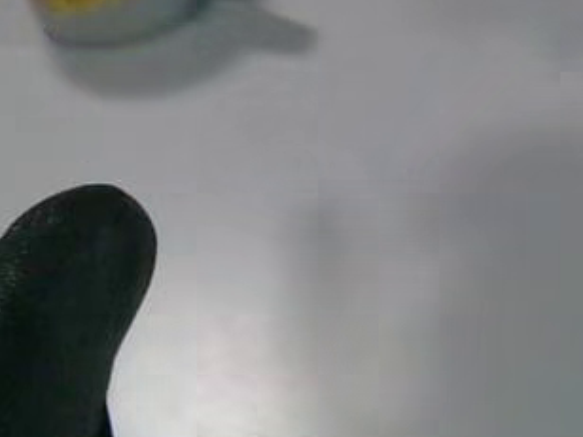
the spot at pixel (152, 127) z distance from camera ... 265 millimetres
the spot at pixel (265, 352) depth value ... 206 millimetres
range delta the spot at pixel (195, 190) minus the spot at pixel (404, 322) ... 38 millimetres
the spot at pixel (216, 356) ↔ the spot at pixel (152, 127) distance ... 93 millimetres
the spot at pixel (404, 322) → the spot at pixel (407, 299) length ... 7 millimetres
distance from camera to the spot at pixel (489, 413) ... 187 millimetres
the spot at pixel (216, 356) depth (from camera) ... 207 millimetres
camera-to-spot at pixel (407, 299) distance ... 209 millimetres
